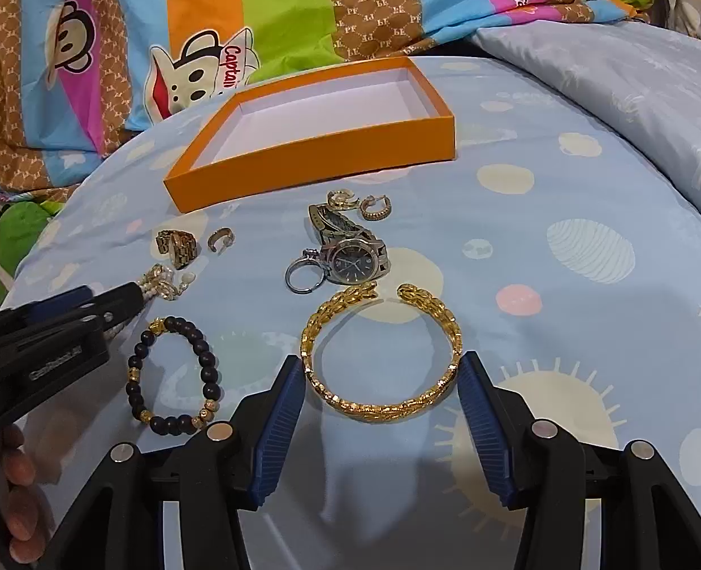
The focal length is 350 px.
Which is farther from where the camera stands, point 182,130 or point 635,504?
point 182,130

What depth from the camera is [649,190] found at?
0.532 feet

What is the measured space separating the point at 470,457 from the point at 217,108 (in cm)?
49.4

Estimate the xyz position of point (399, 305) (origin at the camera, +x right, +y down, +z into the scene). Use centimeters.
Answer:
(2.1, 0.9, 15.1)

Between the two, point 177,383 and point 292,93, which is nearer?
point 177,383

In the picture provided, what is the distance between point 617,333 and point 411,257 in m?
0.103

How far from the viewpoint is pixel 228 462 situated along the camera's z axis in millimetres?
69

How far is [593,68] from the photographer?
237mm

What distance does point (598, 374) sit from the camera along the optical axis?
0.352 ft

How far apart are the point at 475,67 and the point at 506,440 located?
0.453 meters

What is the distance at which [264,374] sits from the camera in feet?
0.469

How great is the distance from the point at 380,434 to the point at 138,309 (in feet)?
0.485

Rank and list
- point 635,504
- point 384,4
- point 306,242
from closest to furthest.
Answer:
point 635,504
point 306,242
point 384,4

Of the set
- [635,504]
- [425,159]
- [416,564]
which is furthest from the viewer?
[425,159]

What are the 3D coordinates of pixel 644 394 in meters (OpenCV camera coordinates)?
(0.112, 0.044, 0.095)

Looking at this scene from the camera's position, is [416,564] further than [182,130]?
No

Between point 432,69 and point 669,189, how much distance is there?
1.050 feet

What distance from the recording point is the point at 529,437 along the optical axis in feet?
0.220

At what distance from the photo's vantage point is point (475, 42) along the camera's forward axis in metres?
0.410

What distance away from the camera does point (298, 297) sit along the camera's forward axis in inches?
6.57

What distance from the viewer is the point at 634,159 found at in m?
0.186

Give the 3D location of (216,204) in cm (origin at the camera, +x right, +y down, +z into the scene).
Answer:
(-10.0, -5.8, 24.1)

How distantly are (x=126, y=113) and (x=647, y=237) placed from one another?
2.441 ft
